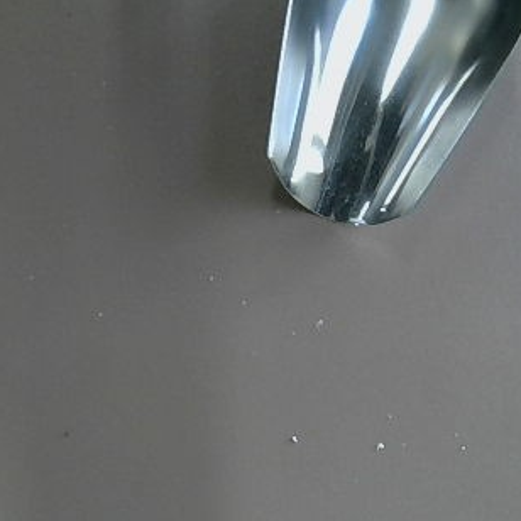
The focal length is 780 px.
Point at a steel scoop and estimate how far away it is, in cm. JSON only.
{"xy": [403, 31], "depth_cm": 33.2}
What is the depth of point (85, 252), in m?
0.361
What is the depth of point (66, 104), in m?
0.359
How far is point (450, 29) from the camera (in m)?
0.328
